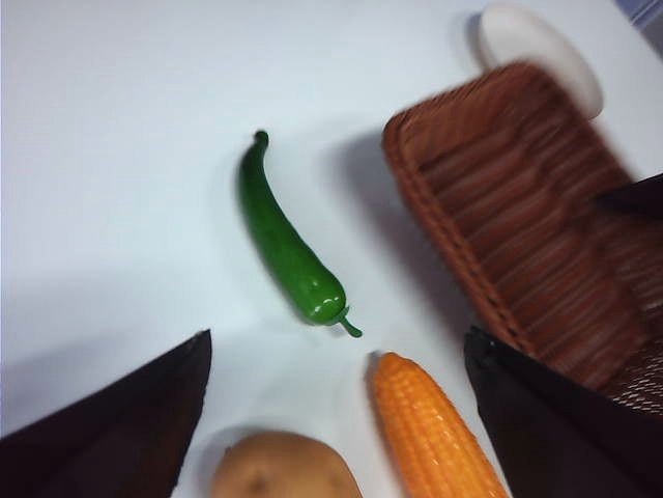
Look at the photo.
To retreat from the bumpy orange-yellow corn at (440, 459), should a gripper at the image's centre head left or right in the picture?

Left.

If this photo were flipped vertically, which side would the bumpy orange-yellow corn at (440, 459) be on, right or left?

Right.

